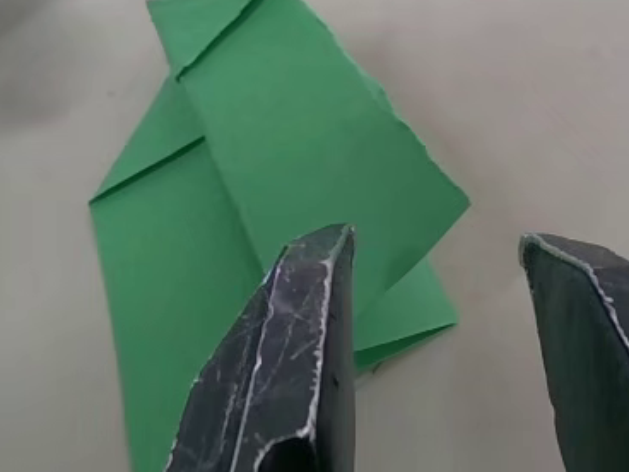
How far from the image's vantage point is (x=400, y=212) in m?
0.12

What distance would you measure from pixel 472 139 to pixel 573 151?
2.4cm

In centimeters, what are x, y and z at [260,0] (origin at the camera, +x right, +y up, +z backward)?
(-1.4, 6.2, -17.6)

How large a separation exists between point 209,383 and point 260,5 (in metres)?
0.13

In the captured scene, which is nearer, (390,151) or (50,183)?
(390,151)

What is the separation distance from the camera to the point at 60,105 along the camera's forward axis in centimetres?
22.7

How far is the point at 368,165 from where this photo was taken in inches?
5.10

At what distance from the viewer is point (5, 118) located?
23.6 cm

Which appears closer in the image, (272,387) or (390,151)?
(272,387)

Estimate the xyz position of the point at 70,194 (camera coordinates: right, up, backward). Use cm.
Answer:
(-7.0, 1.3, -20.5)

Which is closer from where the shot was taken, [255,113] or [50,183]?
[255,113]

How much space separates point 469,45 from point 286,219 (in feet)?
0.23

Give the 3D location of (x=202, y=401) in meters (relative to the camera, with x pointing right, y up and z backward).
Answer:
(-0.010, -0.015, -0.067)

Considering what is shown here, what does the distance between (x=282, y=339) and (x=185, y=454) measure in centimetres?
1.4

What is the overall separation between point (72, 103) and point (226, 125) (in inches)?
3.41

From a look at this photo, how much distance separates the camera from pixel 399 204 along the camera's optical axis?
0.12 m

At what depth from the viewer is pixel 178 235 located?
18.0 centimetres

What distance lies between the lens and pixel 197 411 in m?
0.07

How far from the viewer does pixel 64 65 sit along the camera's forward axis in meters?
0.24

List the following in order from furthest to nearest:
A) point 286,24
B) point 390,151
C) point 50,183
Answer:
point 50,183, point 286,24, point 390,151

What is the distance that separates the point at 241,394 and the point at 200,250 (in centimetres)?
11.2

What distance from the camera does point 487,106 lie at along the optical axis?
15.5cm

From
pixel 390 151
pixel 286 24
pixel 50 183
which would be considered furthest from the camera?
pixel 50 183
